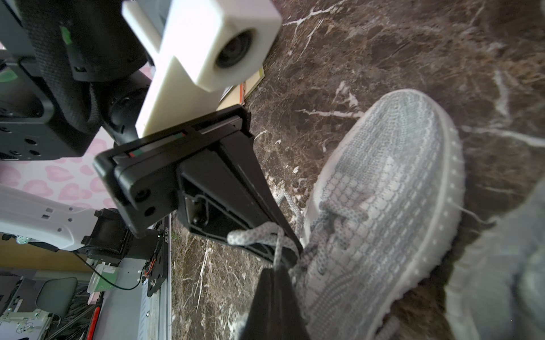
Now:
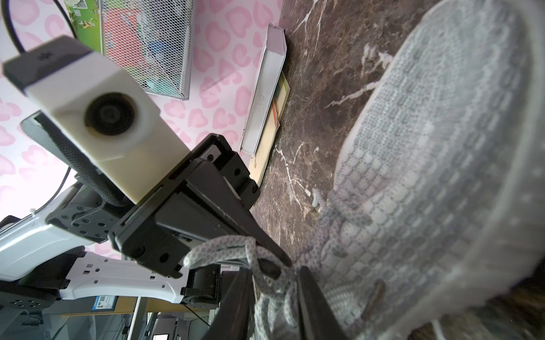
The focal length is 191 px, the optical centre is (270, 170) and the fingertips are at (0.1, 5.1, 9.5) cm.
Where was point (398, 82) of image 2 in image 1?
[370, 129]
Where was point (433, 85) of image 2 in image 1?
[391, 135]
